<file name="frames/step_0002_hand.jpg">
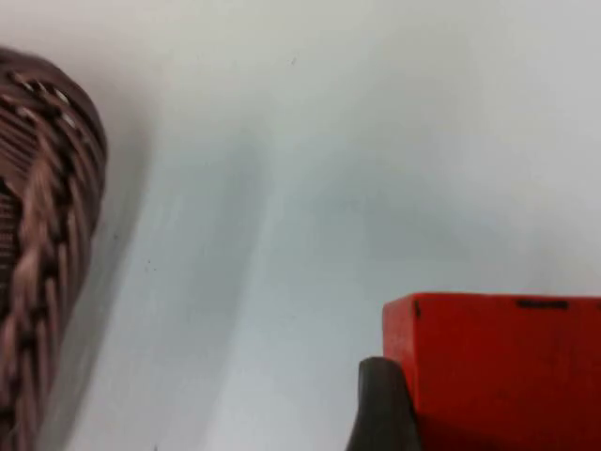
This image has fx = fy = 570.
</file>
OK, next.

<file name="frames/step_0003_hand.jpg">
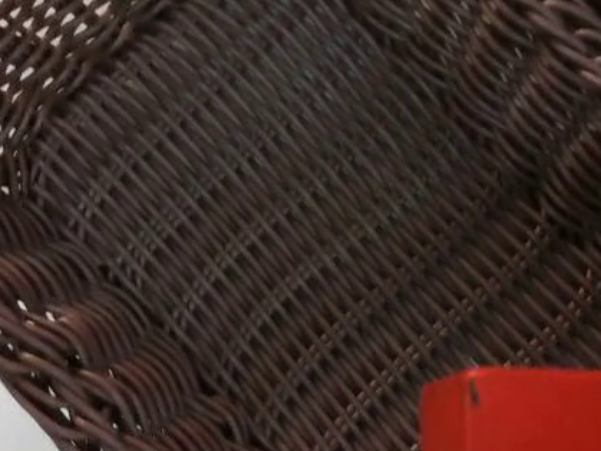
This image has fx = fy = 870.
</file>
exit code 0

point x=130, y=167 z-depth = 298 millimetres
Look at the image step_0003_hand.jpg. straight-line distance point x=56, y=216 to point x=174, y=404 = 80 millimetres
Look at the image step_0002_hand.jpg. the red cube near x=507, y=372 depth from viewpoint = 98 millimetres
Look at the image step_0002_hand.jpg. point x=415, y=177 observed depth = 250 millimetres
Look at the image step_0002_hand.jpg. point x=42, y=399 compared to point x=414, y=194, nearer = point x=42, y=399
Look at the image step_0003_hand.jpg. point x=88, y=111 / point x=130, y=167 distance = 25 millimetres
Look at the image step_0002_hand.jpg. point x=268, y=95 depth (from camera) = 253 millimetres
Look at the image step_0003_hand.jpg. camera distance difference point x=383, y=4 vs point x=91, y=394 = 62 millimetres
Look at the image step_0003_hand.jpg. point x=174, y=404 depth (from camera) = 264 millimetres
